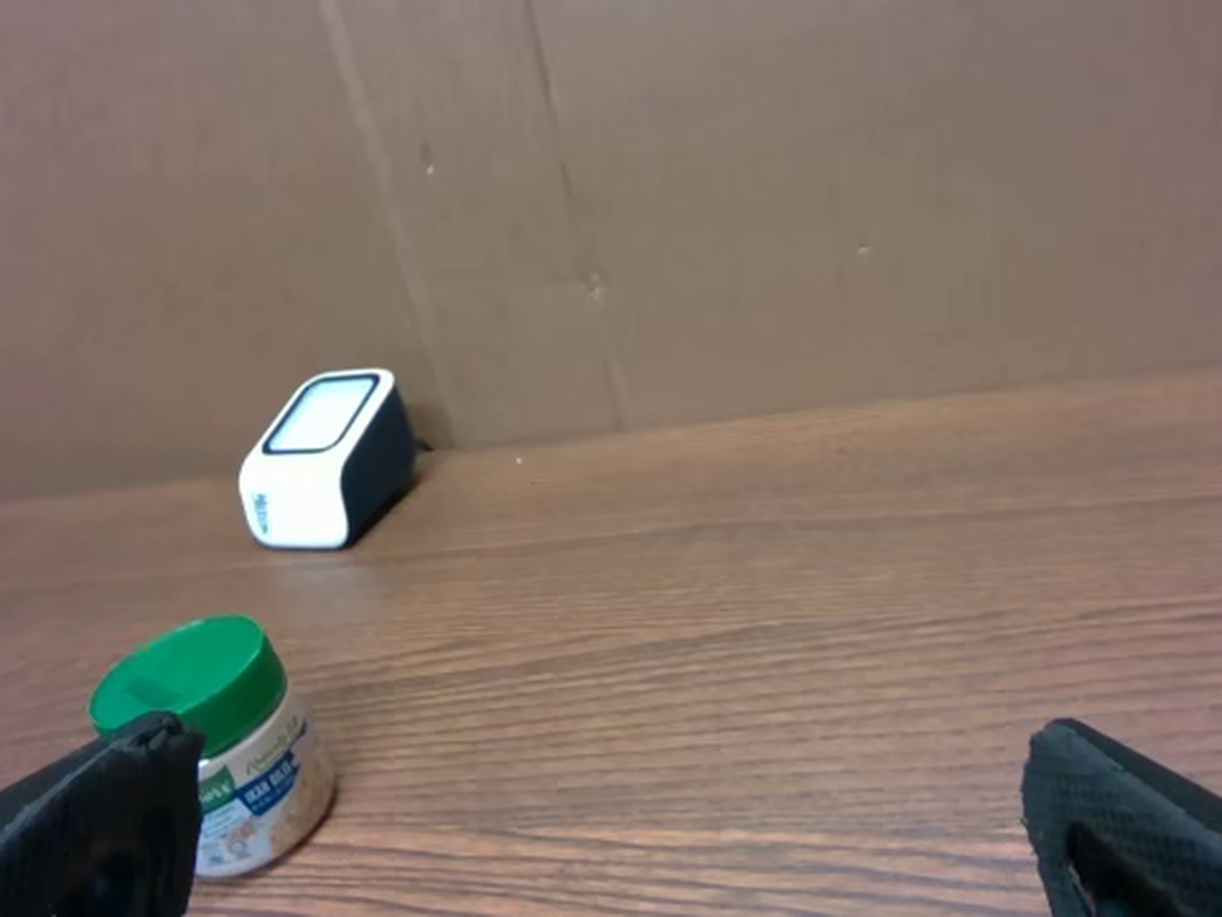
Looking at the white barcode scanner, how wide is it (millimeters)? Format: JSON
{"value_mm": 141}
From the camera, how far is the white barcode scanner (millimeters)? Format: JSON
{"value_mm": 552}
Give me the range from the camera to the jar. [millimeters] Format: JSON
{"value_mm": 313}
What's the spatial distance between the white barcode scanner at (324,475) and the label at (263,780) (millimeters)? Format: JSON
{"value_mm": 268}
